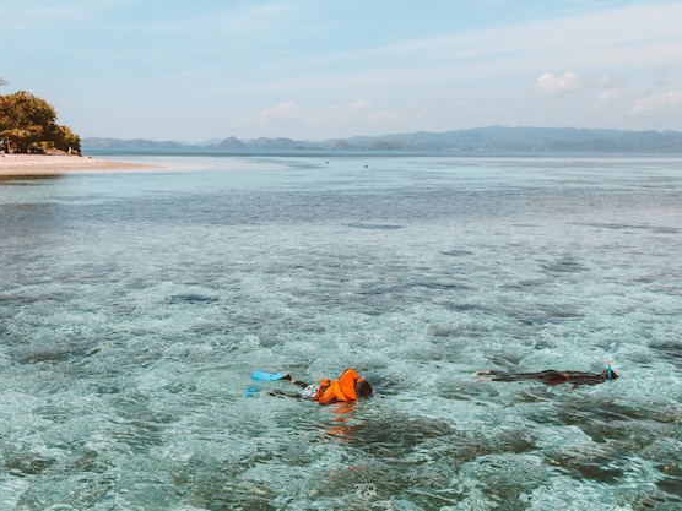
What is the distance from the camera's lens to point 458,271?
26135 millimetres

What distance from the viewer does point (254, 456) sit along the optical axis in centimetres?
1080

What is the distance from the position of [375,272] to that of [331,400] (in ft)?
43.5

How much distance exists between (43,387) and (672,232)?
1418 inches

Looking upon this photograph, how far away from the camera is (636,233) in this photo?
122 feet

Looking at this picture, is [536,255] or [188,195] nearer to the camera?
[536,255]

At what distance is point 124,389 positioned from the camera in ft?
44.8

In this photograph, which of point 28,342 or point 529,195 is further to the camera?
point 529,195

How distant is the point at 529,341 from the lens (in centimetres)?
1695

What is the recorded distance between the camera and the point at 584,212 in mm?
48791

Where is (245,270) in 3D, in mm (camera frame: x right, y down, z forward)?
(-4040, 626, 26163)

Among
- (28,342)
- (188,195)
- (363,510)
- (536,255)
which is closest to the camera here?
(363,510)

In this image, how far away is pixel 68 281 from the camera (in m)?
23.6

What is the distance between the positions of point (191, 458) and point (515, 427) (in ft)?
20.0

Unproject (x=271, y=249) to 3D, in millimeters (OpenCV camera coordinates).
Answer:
(-3527, -311, 31321)

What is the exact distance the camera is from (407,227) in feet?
133

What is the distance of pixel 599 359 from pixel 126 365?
38.8 ft

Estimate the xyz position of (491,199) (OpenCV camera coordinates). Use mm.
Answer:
(14952, -5615, 61375)

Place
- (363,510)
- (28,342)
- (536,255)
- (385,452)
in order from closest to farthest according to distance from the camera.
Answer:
(363,510), (385,452), (28,342), (536,255)

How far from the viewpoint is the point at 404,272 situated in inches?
1021

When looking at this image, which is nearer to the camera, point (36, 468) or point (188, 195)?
point (36, 468)

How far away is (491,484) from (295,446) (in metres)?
3.46

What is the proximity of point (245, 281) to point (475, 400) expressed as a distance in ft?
41.9
